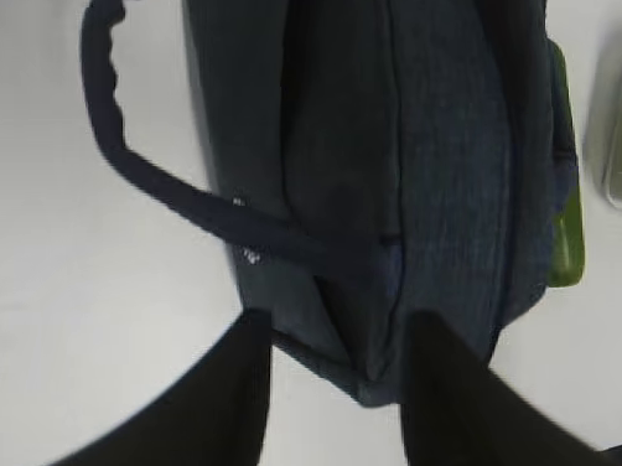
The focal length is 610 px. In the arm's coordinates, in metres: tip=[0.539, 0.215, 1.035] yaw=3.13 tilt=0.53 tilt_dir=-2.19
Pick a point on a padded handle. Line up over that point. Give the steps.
Padded handle: at (244, 226)
Spot straight below the gripper: (198, 281)
Gap right in the image ≈ 0.000 m
Gap up in the image ≈ 0.030 m
Image right, in the arm's axes = (cos(yaw), sin(yaw)) = (cos(3.13), sin(3.13)) = (-1.000, 0.012)
Image up, in the arm's axes = (-sin(yaw), cos(yaw)) = (-0.012, -1.000)
Move = gap right × image right + gap up × image up = 0.000 × (-1.000, 0.012) + 0.030 × (-0.012, -1.000) = (0.000, -0.030) m
New position = tip + move = (0.539, 0.215) + (0.000, -0.030) = (0.539, 0.185) m
Distance to move = √(0.000² + (-0.030)²) = 0.030 m
Already lined up (within 0.02 m)? 0.030 ≥ 0.02, so no
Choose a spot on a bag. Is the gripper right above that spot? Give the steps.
Bag: at (376, 67)
Spot straight below the gripper: (198, 281)
Gap right in the image ≈ 0.038 m
Gap up in the image ≈ 0.085 m
Image right, in the arm's axes = (cos(yaw), sin(yaw)) = (cos(3.13), sin(3.13)) = (-1.000, 0.012)
Image up, in the arm's axes = (-sin(yaw), cos(yaw)) = (-0.012, -1.000)
Move = gap right × image right + gap up × image up = 0.038 × (-1.000, 0.012) + 0.085 × (-0.012, -1.000) = (-0.039, -0.085) m
New position = tip + move = (0.539, 0.215) + (-0.039, -0.085) = (0.500, 0.130) m
Distance to move = √((-0.039)² + (-0.085)²) = 0.094 m
Lined up (within 0.02 m)? 0.094 ≥ 0.02, so no
